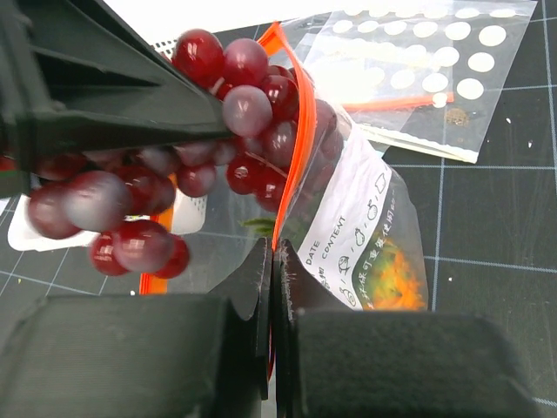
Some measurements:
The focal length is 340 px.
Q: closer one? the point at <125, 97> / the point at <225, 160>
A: point at <125, 97>
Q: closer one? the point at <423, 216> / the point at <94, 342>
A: point at <94, 342>
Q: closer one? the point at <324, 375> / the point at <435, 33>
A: point at <324, 375>
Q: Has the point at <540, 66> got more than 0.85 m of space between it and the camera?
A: No
